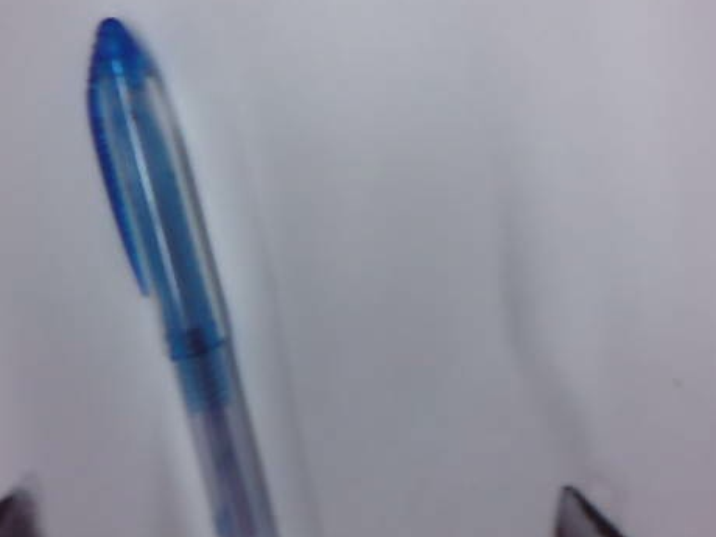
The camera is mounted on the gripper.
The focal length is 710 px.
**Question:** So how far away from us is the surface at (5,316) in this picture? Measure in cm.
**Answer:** approx. 15.5 centimetres

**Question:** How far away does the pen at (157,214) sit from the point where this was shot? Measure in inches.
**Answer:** approx. 5.7 inches

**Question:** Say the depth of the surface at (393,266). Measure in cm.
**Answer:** approx. 15.1 centimetres

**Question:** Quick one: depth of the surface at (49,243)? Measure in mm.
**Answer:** approx. 152 millimetres

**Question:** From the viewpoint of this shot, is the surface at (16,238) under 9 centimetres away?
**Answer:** no

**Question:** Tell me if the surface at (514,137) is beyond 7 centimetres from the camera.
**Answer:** yes

